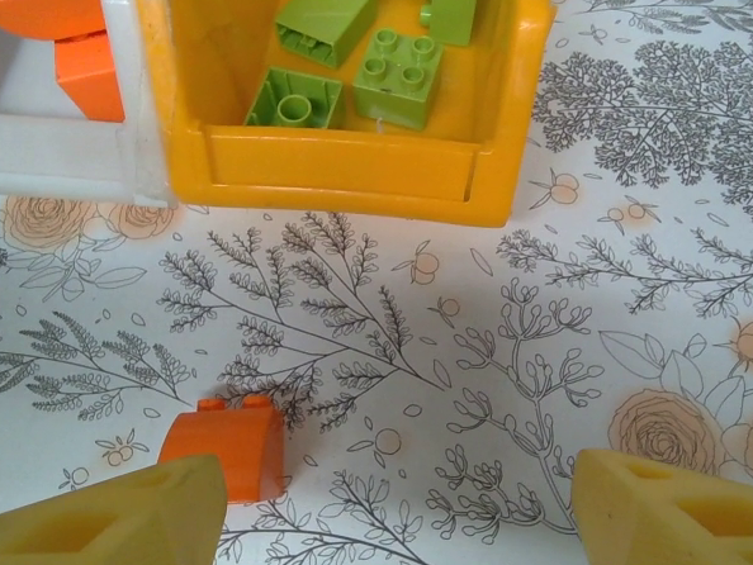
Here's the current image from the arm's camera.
Query: In this shot, which object is farther from the gripper's fingertips, the white container at pixel (43, 151) or the orange lego at pixel (244, 436)?
Result: the white container
Query: Which lateral direction increases the gripper's distance from the orange-yellow bin at pixel (209, 33)?
Result: right
Query: quick one: in the image, would the orange-yellow bin at pixel (209, 33) go down or up to get to the orange lego at pixel (244, 436)?
Result: down
